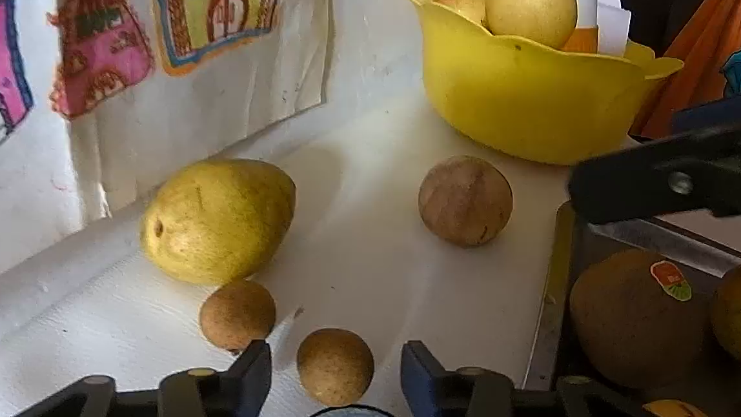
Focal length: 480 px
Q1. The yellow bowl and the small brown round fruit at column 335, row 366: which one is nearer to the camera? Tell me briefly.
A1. Closer: the small brown round fruit

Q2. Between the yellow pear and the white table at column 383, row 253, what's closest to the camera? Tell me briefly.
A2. The yellow pear, it seems.

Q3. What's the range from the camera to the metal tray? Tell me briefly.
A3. 18.6 centimetres, roughly.

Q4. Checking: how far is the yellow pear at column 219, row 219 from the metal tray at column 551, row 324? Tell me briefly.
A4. About 14.3 centimetres.

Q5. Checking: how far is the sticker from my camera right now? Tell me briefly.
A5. The sticker sits about 15.8 centimetres away.

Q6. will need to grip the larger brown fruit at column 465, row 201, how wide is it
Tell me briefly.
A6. Approximately 4.9 centimetres.

